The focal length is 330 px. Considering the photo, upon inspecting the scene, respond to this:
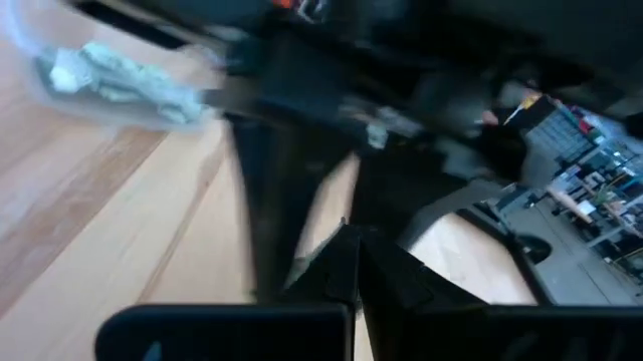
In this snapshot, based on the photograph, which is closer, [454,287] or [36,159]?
[454,287]

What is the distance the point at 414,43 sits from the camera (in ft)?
0.287

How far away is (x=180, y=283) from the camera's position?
183mm

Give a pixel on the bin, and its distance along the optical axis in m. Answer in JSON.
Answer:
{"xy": [122, 70], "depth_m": 0.251}

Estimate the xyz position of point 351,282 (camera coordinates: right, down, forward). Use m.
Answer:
(0.006, 0.021, 0.066)

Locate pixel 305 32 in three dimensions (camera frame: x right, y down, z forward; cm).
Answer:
(-0.4, -3.7, 8.0)

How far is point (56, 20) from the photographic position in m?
0.267

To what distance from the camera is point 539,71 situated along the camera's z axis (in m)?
0.082

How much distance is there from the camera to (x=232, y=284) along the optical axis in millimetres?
202

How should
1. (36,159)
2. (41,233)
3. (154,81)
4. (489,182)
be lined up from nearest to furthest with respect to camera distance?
1. (489,182)
2. (41,233)
3. (36,159)
4. (154,81)

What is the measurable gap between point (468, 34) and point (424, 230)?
0.073m

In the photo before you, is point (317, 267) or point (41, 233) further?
point (41, 233)

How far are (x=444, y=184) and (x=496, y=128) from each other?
3.3 cm

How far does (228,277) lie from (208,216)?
0.158 ft

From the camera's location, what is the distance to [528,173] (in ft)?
0.420

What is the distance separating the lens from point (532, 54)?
0.246 ft

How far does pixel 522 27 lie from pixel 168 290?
19.1cm

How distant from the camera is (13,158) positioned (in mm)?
175
